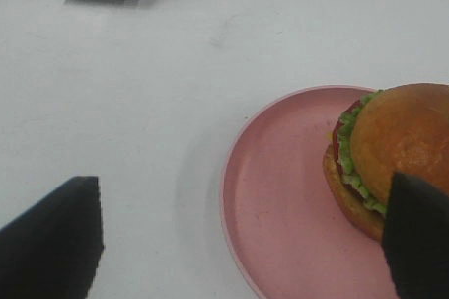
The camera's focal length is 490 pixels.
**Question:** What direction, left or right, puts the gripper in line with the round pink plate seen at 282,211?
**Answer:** right

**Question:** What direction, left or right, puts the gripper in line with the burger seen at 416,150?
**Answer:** right

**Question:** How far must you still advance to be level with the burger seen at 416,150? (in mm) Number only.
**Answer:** 166

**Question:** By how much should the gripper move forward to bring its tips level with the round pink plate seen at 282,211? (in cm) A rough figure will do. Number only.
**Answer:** 22

